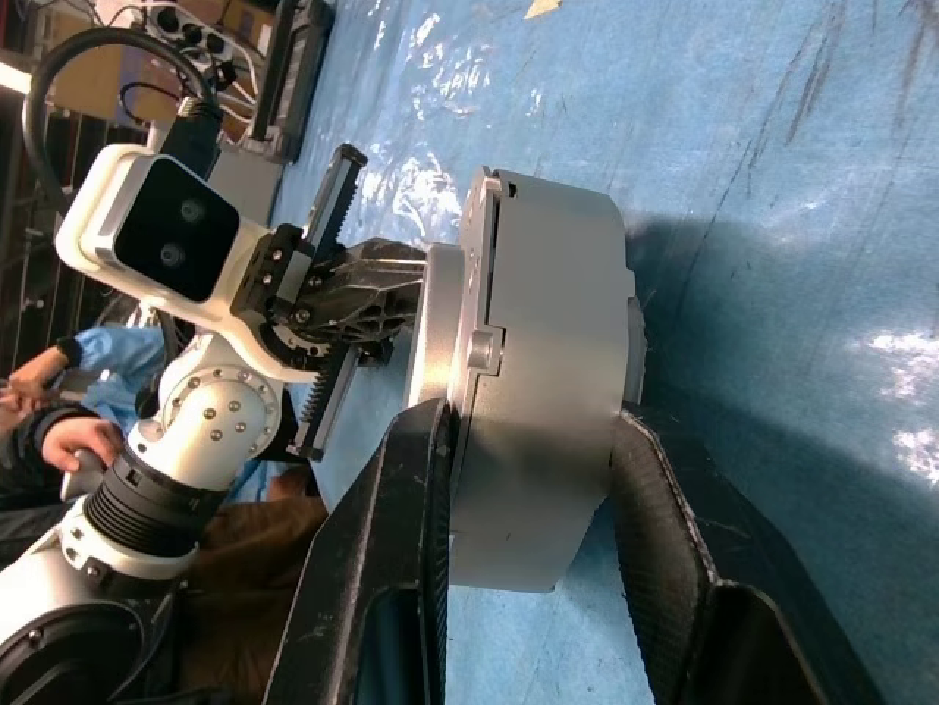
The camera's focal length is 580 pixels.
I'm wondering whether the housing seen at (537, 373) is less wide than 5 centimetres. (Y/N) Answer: Y
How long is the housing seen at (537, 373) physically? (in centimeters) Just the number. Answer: 7.7
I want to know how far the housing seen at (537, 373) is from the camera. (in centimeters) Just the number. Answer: 9.0
